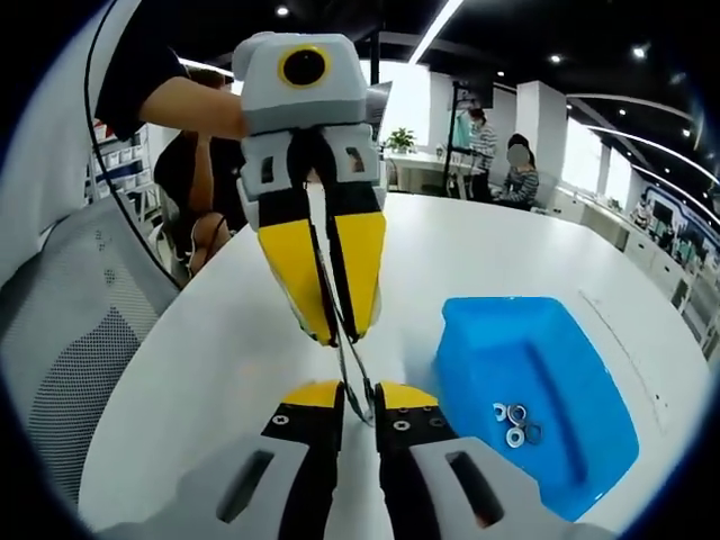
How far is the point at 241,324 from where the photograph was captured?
198 millimetres

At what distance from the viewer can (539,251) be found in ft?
1.205

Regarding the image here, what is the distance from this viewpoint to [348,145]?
0.121 m

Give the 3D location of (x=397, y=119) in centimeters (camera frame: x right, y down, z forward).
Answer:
(61.8, -264.5, 341.0)

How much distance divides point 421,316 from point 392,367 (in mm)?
67

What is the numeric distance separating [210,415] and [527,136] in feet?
14.711

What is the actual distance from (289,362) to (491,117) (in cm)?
469.3

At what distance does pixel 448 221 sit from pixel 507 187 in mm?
1894

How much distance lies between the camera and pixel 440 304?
236mm

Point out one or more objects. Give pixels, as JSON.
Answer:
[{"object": "blue container", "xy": [567, 360]}, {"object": "mesh chair", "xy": [79, 371]}]

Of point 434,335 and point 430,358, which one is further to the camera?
point 434,335

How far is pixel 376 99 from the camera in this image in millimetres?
628

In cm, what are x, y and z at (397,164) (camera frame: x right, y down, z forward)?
(31.7, -96.0, 190.9)

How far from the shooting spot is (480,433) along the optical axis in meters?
0.091

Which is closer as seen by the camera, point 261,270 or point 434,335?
point 434,335

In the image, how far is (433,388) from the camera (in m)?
0.153

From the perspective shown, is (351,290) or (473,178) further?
(473,178)

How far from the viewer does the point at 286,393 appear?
0.477 feet
